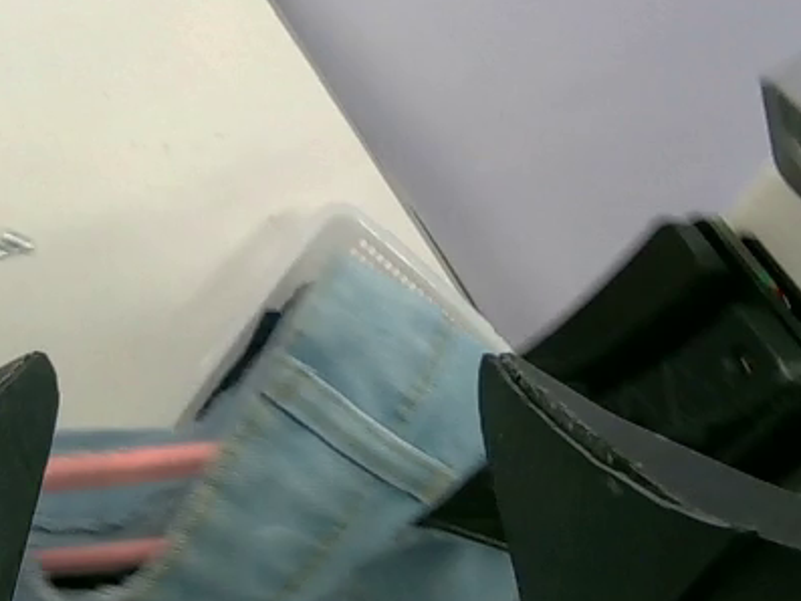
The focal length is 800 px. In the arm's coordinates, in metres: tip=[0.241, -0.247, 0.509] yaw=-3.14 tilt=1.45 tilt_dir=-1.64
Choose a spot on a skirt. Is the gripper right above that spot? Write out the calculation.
Skirt: pixel (341, 454)
Going straight down, the gripper lands at: (106, 492)
Gap right in the picture ~ 0.051 m
Gap up in the picture ~ 0.008 m
Picture right, in the arm's axes = (cos(yaw), sin(yaw)) = (cos(-3.14), sin(-3.14)) = (-1.000, -0.002)
Picture up, in the arm's axes = (-sin(yaw), cos(yaw)) = (0.002, -1.000)
Move = gap right * picture right + gap up * picture up = 0.051 * (-1.000, -0.002) + 0.008 * (0.002, -1.000) = (-0.051, -0.008) m
New position = tip + move = (0.241, -0.247) + (-0.051, -0.008) = (0.190, -0.255) m
Distance to move = sqrt((-0.051)**2 + (-0.008)**2) = 0.052 m
Lined up (within 0.02 m)? 0.052 >= 0.02, so no
